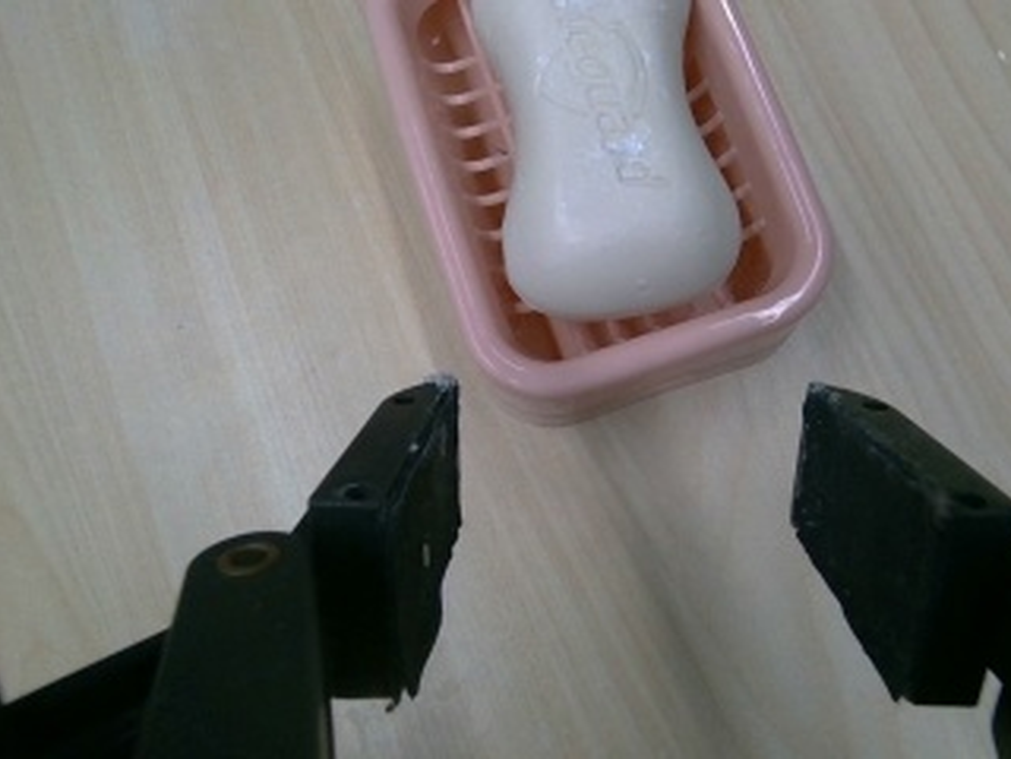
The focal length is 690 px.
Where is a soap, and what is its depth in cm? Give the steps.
Location: (620, 156)
Endpoints: (512, 165), (699, 135)
Size in the image = sqrt((699 - 512)^2 + (165 - 135)^2) = 189 px
Actual size ≈ 3.9 cm
Depth = focal length * actual size / size in the image = 690 * 3.9 / 189 = 14.2 cm
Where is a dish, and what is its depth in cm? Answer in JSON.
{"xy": [636, 358], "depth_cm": 14.6}
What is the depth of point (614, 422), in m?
0.177
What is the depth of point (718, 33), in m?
0.162
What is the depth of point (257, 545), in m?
0.068
